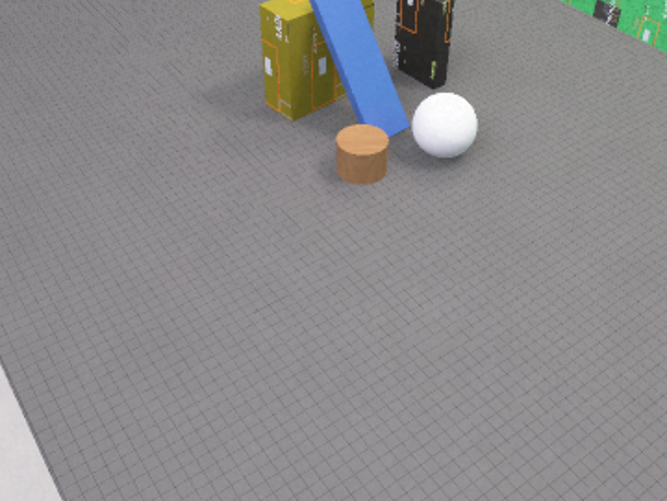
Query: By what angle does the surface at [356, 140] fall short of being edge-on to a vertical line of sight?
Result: 90 deg
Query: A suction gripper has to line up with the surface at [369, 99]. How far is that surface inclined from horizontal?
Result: 54 deg
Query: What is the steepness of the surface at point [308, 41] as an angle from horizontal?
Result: 90 deg
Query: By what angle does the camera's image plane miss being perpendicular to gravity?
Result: 46 deg
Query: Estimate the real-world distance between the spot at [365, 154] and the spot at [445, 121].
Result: 0.074 m
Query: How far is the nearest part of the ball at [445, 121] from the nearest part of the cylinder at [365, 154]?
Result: 0.026 m
